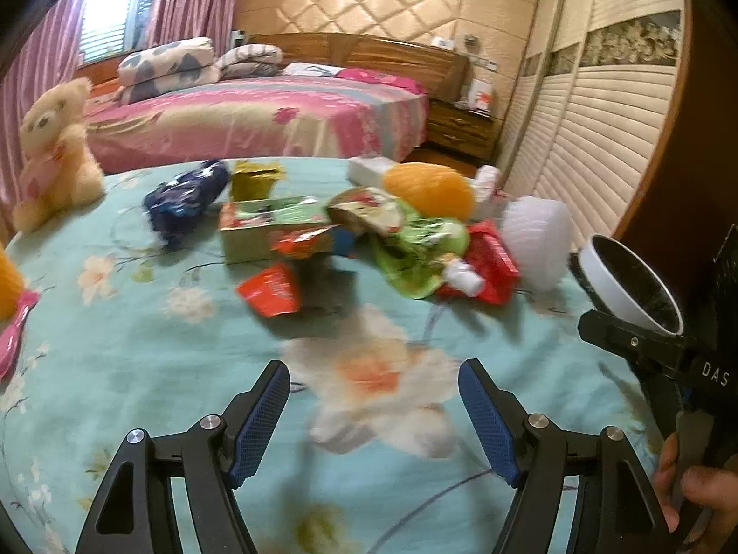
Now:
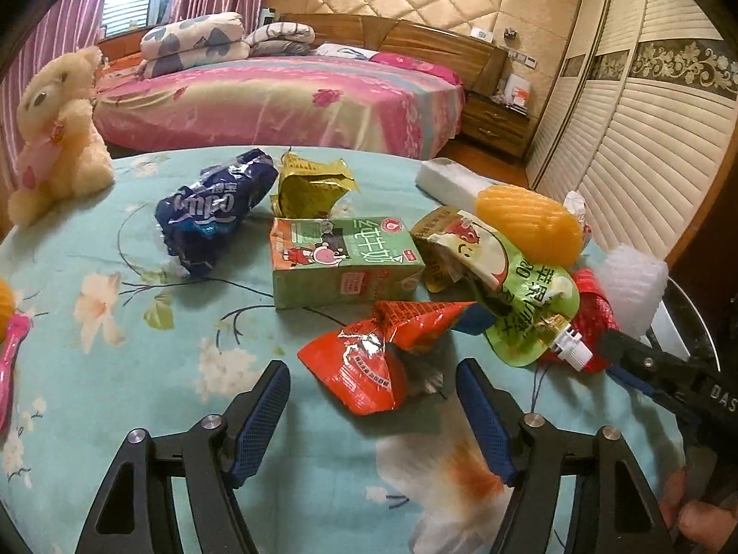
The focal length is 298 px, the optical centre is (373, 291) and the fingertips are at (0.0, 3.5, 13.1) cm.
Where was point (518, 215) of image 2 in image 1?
[412, 182]
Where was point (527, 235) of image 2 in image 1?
[418, 196]
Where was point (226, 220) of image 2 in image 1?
[193, 206]
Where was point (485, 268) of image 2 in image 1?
[380, 222]
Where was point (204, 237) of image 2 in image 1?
[176, 216]
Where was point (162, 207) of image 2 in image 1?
[147, 198]
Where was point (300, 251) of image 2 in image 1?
[241, 220]
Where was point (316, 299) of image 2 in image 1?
[253, 255]
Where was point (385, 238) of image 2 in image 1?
[302, 209]
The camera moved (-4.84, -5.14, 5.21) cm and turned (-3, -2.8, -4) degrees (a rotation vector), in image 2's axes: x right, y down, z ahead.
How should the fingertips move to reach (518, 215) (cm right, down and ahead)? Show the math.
Match in image 1: (412, 182)
Lens distortion: too large to triangulate
Depth by eye ≈ 18.2 cm
Right of the camera ≈ 9.9 cm
Down from the camera ≈ -5.2 cm
From the fingertips = (right, down, depth) − fingertips = (9.9, -5.2, 18.2) − (0.0, 3.5, 13.1) = (9.9, -8.7, 5.1) cm
Between the fingers? no
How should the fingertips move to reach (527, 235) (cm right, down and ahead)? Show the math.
Match in image 1: (418, 196)
Lens distortion: too large to triangulate
Depth by eye ≈ 17.7 cm
Right of the camera ≈ 10.2 cm
Down from the camera ≈ -3.7 cm
From the fingertips = (right, down, depth) − fingertips = (10.2, -3.7, 17.7) − (0.0, 3.5, 13.1) = (10.2, -7.2, 4.6) cm
Between the fingers? no
